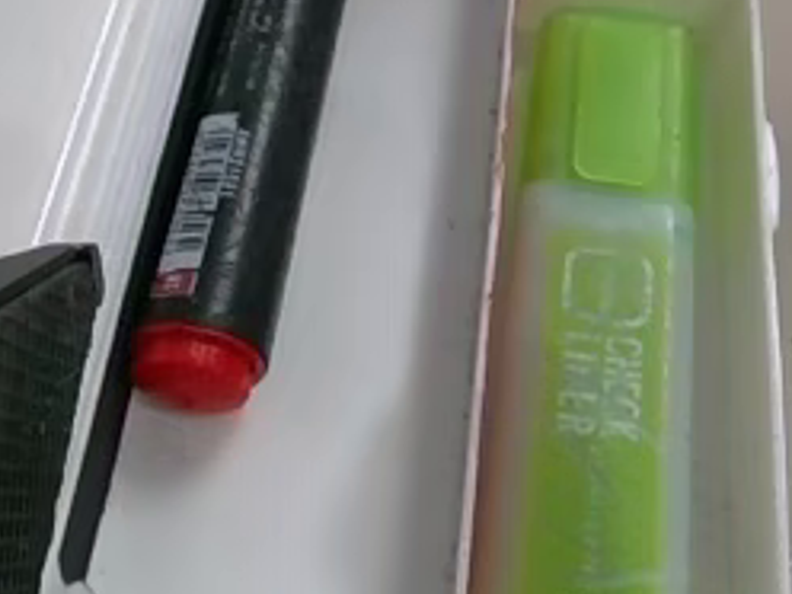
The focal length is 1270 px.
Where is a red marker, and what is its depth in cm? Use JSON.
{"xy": [205, 330], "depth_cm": 15.7}
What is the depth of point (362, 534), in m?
0.160
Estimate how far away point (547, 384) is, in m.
0.156
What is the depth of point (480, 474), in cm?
15.6
